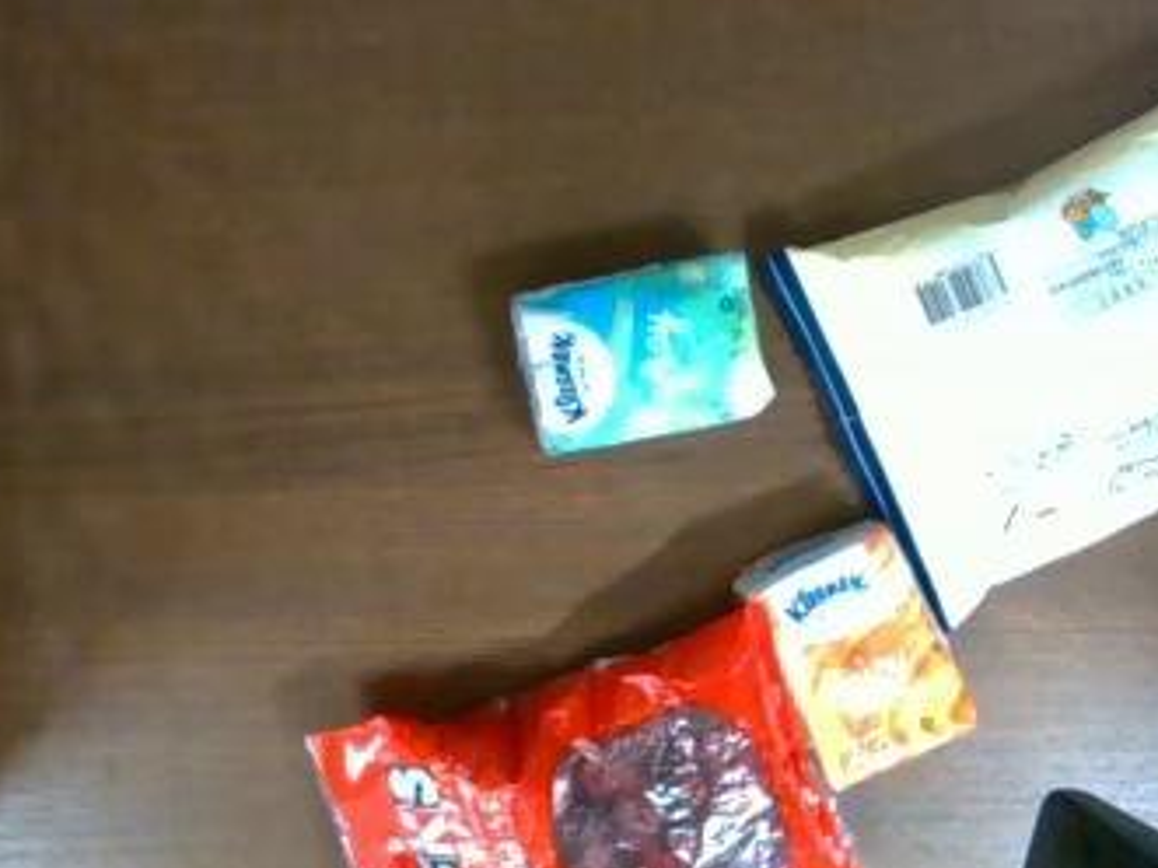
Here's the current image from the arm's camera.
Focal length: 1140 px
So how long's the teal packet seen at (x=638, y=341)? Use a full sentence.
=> The estimate for the length of the teal packet seen at (x=638, y=341) is 74mm.
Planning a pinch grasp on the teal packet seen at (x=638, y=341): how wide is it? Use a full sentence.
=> The estimated width of the teal packet seen at (x=638, y=341) is 51mm.
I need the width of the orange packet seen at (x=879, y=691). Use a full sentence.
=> The physical width of the orange packet seen at (x=879, y=691) comes out to 51mm.
